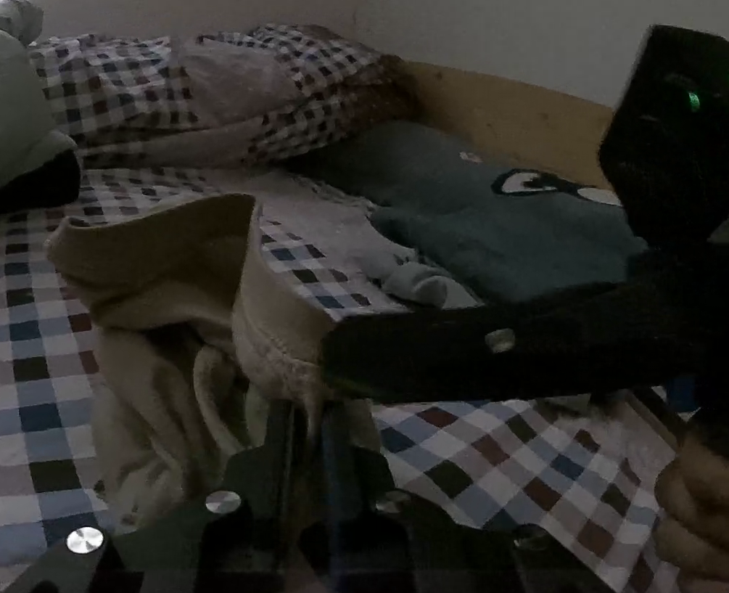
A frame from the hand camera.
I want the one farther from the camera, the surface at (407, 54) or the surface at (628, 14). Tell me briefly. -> That would be the surface at (407, 54).
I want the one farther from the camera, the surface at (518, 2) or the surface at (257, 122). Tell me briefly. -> That would be the surface at (518, 2).
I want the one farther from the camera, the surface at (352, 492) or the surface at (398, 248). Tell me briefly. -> That would be the surface at (398, 248).
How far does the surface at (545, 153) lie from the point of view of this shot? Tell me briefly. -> 38.8 inches or so.
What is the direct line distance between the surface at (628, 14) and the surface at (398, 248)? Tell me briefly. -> Close to 35.1 inches.
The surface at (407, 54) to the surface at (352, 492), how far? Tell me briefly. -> Roughly 56.8 inches.
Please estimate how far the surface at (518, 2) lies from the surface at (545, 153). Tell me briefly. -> ~17.7 inches
